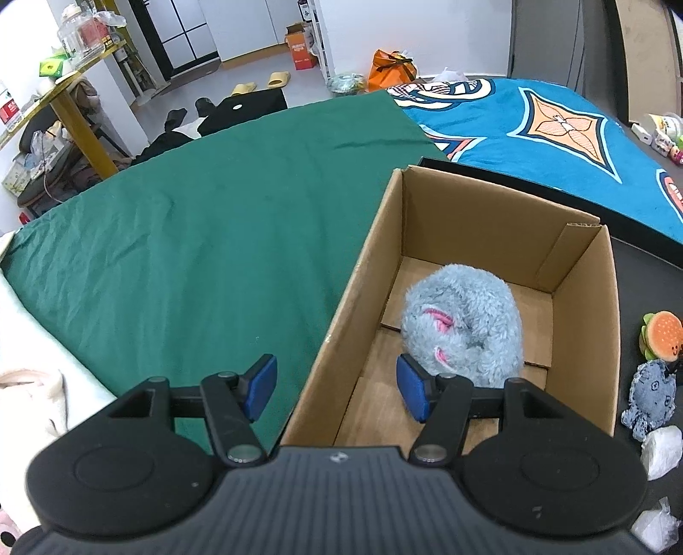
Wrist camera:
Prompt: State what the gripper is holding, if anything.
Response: The gripper is open and holding nothing.

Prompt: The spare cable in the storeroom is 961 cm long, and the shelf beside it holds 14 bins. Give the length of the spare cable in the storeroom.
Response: 961 cm

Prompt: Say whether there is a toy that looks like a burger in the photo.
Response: Yes, there is.

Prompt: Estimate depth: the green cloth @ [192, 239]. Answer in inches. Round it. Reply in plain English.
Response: It's roughly 14 inches from the lens.

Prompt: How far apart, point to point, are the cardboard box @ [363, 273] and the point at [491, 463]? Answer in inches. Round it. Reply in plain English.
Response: About 5 inches.

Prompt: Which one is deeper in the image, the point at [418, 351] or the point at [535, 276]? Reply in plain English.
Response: The farther one is the point at [535, 276].

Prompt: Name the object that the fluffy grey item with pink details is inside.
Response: An open cardboard box

